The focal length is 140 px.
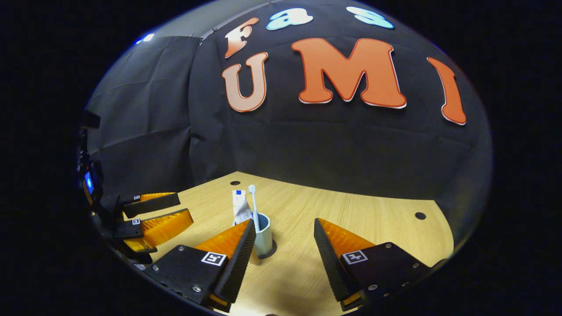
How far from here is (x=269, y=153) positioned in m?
0.577

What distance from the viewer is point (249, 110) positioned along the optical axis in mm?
537

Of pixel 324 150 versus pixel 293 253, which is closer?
pixel 293 253

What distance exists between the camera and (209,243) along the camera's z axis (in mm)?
85

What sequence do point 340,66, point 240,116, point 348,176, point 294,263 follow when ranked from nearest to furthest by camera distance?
point 294,263 < point 340,66 < point 348,176 < point 240,116

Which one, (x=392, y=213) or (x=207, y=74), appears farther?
(x=207, y=74)

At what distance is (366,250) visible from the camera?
0.206 ft

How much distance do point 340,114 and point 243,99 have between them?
15.61 inches

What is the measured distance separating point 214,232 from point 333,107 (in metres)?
0.516

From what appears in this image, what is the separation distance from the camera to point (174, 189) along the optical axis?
682mm

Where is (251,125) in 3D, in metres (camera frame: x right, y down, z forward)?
(-0.127, -0.175, 0.560)

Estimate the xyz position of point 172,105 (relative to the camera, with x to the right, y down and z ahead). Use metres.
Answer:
(-0.597, -0.349, 0.527)

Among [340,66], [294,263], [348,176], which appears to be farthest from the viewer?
[348,176]

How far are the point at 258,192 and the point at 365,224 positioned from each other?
0.394 m

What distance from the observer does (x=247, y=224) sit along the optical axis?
12.9 cm

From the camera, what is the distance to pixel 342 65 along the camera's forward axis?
28.5 centimetres

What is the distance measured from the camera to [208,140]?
2.066 ft

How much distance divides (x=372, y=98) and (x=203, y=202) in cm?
67.4

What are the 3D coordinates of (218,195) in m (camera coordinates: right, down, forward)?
(-0.247, 0.148, 0.493)

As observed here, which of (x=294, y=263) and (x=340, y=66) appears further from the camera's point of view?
(x=340, y=66)

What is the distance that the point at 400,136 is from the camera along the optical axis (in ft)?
0.987

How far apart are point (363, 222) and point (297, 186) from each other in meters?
0.316

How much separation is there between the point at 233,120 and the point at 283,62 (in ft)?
1.196
